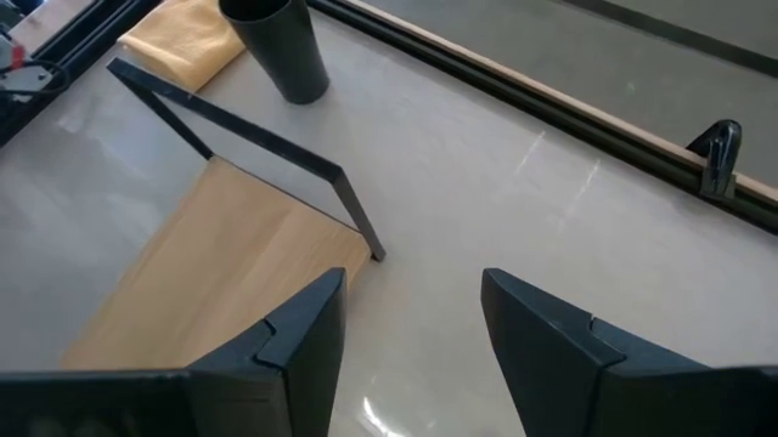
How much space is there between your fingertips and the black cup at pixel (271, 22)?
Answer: About 32.5 cm from the black cup at pixel (271, 22).
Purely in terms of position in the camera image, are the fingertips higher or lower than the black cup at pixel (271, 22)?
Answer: In the camera image, the fingertips appear lower than the black cup at pixel (271, 22).
